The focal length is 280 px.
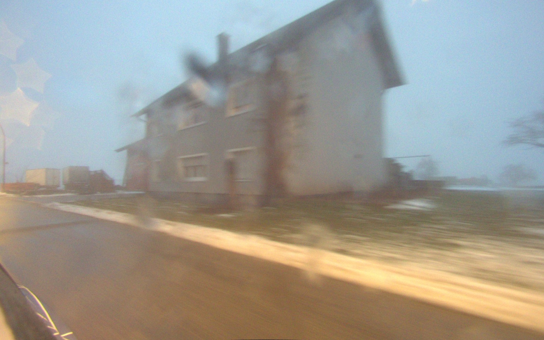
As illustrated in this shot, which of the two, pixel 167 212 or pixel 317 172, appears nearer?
pixel 167 212

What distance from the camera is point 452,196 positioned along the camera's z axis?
1096 centimetres

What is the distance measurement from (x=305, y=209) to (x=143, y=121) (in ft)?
46.7

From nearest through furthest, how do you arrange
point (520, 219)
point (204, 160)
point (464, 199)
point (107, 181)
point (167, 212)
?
point (520, 219)
point (167, 212)
point (464, 199)
point (204, 160)
point (107, 181)

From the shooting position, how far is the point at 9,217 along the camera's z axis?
10.1 meters

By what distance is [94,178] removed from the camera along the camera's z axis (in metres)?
25.9

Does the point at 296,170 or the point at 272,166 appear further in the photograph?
the point at 296,170

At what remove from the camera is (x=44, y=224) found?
8.51 metres

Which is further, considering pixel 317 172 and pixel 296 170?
pixel 317 172

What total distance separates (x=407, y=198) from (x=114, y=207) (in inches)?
430

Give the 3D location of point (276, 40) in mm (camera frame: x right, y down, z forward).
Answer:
(37, -514, 1158)

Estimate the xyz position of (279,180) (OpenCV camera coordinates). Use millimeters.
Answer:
(423, 399, 10283)

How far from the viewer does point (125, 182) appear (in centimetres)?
3392

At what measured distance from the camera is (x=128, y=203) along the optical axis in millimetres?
13333

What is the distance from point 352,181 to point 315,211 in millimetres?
7322

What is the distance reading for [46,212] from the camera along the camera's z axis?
1137cm

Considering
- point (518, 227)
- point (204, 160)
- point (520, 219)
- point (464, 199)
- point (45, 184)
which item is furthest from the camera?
point (45, 184)

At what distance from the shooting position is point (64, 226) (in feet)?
26.5

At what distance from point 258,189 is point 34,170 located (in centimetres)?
3264

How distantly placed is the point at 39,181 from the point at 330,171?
33.2 meters

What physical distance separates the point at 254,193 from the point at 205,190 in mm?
3541

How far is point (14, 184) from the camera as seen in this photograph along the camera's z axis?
28909mm

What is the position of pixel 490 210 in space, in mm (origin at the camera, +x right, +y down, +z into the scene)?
(6043, 1084, 7675)
